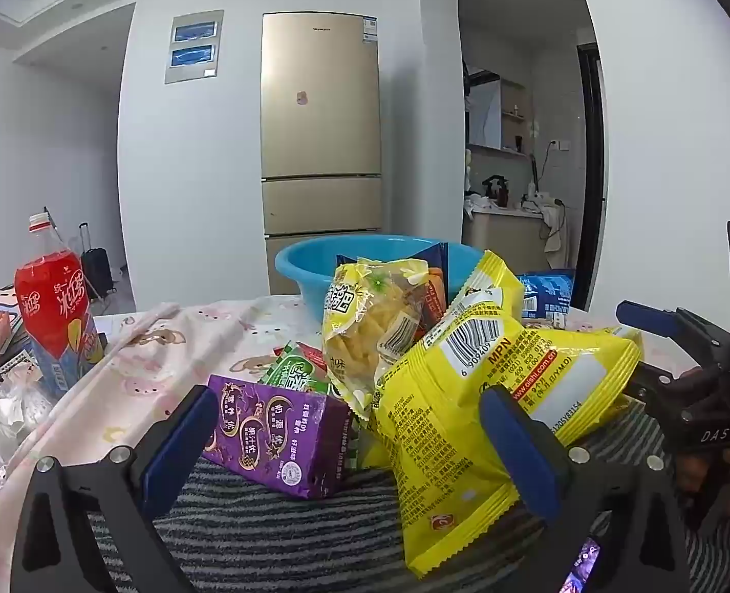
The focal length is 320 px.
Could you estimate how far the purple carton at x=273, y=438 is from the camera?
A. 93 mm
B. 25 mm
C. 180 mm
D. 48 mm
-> C
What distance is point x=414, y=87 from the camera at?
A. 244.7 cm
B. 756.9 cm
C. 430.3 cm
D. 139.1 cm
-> D
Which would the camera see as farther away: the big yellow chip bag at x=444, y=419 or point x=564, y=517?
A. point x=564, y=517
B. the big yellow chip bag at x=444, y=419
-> B
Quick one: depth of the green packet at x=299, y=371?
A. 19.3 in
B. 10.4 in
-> B
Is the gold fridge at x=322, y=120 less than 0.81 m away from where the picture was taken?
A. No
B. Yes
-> A
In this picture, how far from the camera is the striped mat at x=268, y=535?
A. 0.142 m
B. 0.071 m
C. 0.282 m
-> A
